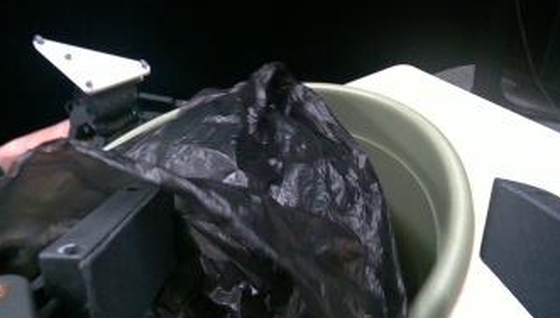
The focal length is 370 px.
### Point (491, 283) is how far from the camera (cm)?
About 31.2cm.

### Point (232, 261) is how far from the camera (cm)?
About 9.5cm.

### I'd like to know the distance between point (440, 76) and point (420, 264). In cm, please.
About 161.7cm.

